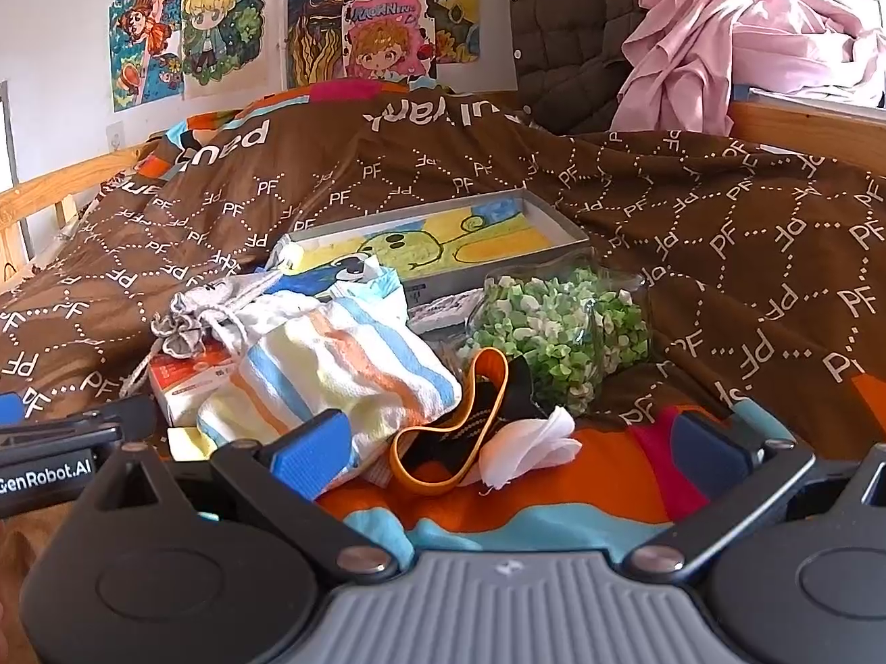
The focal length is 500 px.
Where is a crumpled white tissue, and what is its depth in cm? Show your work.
Position in the image: (532, 449)
Endpoints: (473, 468), (574, 429)
Size in the image = sqrt((574 - 473)**2 + (468 - 429)**2) = 108 px
Actual size ~ 6.1 cm
Depth = focal length * actual size / size in the image = 500 * 6.1 / 108 = 28.2 cm
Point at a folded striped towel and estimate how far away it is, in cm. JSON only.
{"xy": [342, 371], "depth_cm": 28.2}
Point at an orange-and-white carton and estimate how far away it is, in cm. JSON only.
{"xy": [187, 371], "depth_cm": 31.2}
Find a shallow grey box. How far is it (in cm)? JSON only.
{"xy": [559, 223], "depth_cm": 59.8}
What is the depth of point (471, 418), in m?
0.290
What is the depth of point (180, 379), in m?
0.301
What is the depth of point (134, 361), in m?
0.370
